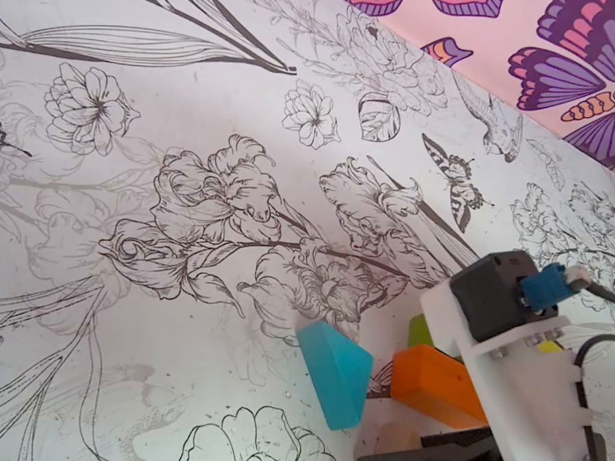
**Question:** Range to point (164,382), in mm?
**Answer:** ~237 millimetres.

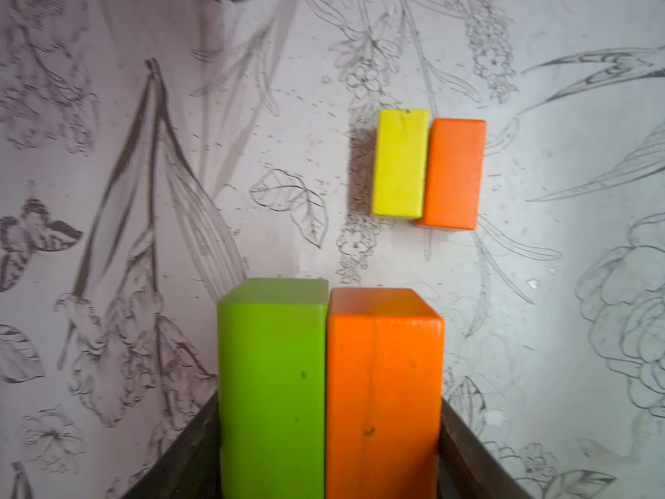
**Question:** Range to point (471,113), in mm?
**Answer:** ~190 millimetres.

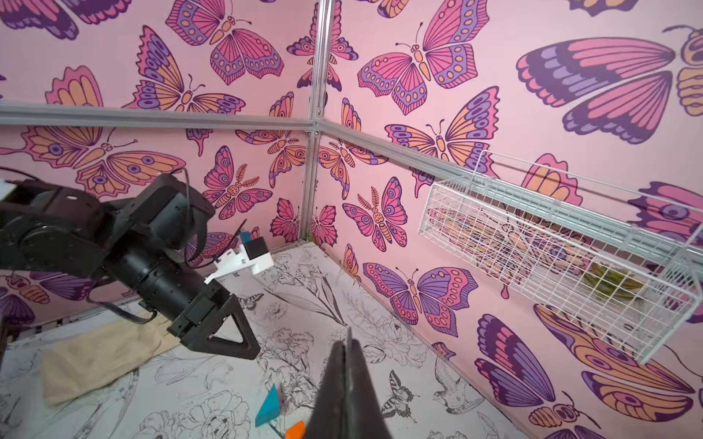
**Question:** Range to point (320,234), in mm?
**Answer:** ~921 millimetres.

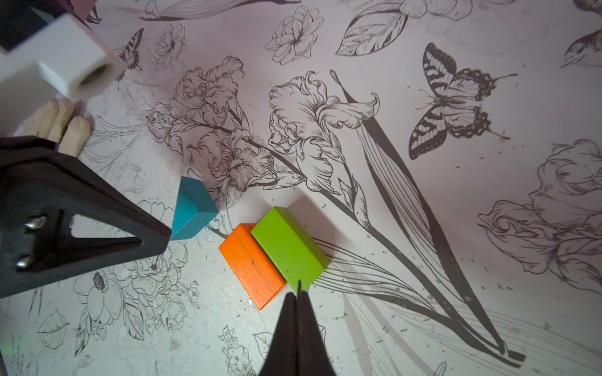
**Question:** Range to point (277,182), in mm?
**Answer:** ~209 millimetres.

